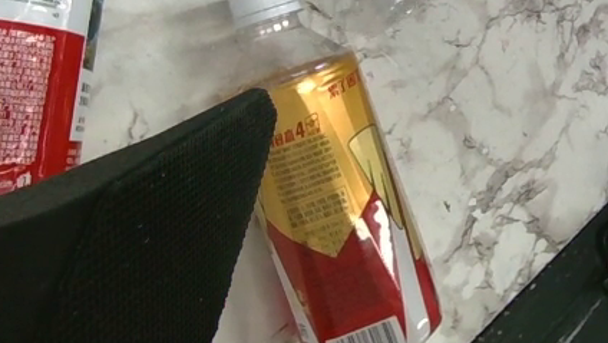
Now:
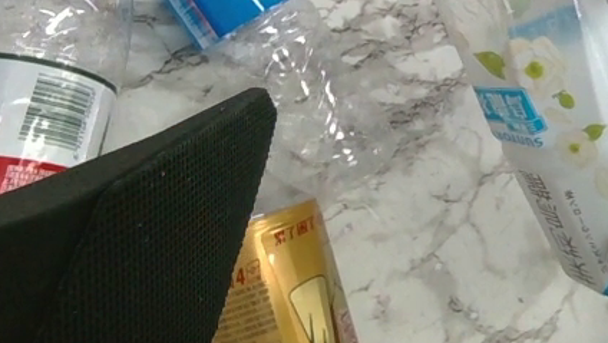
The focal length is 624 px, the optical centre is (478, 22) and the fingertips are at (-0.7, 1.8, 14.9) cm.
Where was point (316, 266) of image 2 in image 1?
[367, 115]
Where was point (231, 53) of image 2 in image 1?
out of view
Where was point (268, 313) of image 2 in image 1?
[331, 162]
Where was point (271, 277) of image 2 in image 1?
[329, 129]
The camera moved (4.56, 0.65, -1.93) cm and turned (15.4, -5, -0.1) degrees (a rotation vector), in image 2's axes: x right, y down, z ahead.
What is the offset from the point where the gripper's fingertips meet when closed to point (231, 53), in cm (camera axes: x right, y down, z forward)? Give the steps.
Same point in image 1: out of view, so can't triangulate
Depth ≈ 34.8 cm
Right of the camera = (x - centre x) × depth / focal length = (231 - 478) × 34.8 / 624 = -13.8 cm
Down from the camera = (y - centre y) × depth / focal length = (53 - 22) × 34.8 / 624 = 1.7 cm
Offset = (right, down, depth) - fingertips = (-13.8, 1.7, 34.8) - (-0.7, 1.8, 14.9) = (-13.1, -0.1, 19.9) cm
Between the fingers? no
